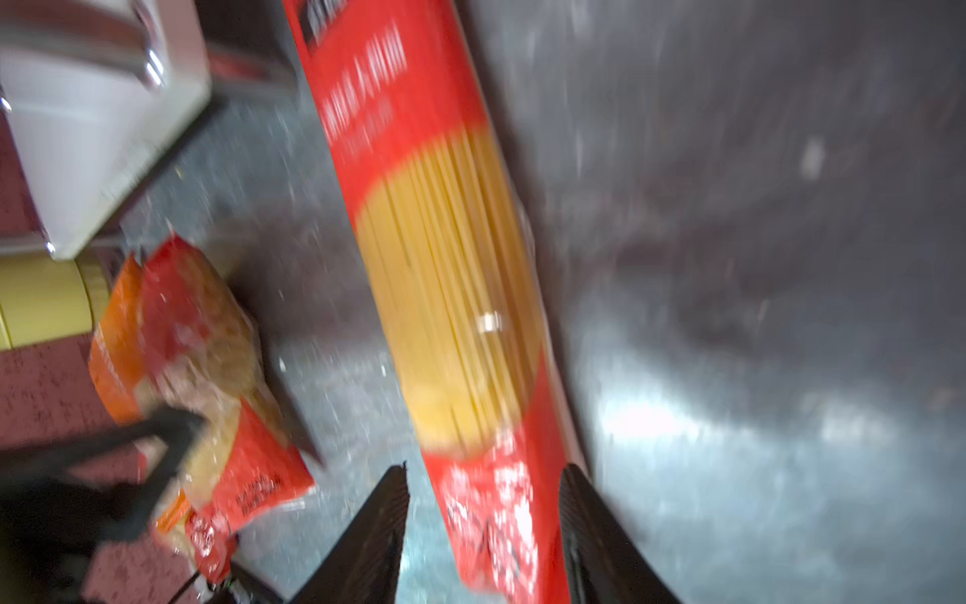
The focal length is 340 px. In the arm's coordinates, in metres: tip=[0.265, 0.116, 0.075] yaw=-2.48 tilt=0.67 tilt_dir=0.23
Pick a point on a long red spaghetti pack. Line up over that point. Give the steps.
Long red spaghetti pack: at (427, 192)
Going straight down, the gripper lands at: (533, 421)
Error right in the image ≈ -0.043 m
Error up in the image ≈ 0.078 m
Image right, in the arm's axes = (cos(yaw), sin(yaw)) = (cos(-2.48), sin(-2.48)) = (-0.789, -0.614)
Image up, in the arm's axes = (-sin(yaw), cos(yaw)) = (0.614, -0.789)
Move = error right * image right + error up * image up = -0.043 * (-0.789, -0.614) + 0.078 * (0.614, -0.789) = (0.082, -0.035) m
Target = tip + move = (0.265, 0.116) + (0.082, -0.035) = (0.347, 0.081) m
Length of the move = sqrt(0.082^2 + (-0.035)^2) = 0.089 m
Lined up to begin with (within 0.02 m)? 0.089 >= 0.02, so no
